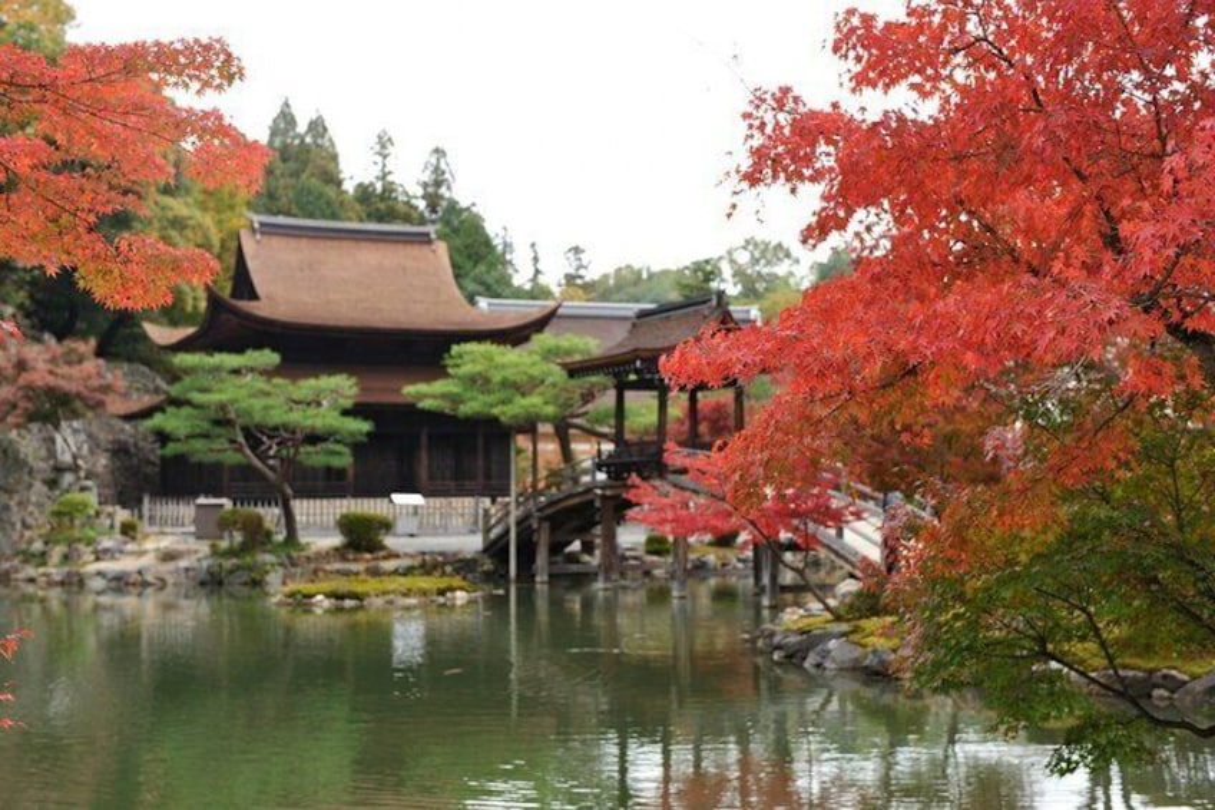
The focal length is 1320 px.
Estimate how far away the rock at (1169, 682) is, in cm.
1221.9
